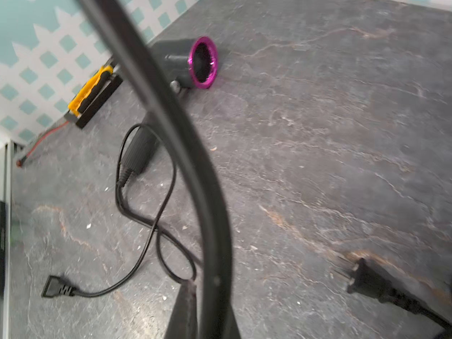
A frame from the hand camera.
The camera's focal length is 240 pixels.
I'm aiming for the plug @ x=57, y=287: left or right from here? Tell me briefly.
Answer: Left.
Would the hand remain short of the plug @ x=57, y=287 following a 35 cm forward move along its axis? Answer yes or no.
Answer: no
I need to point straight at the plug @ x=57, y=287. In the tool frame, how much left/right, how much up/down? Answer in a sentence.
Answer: The gripper should go 18.9 cm to the left and 19.6 cm down.
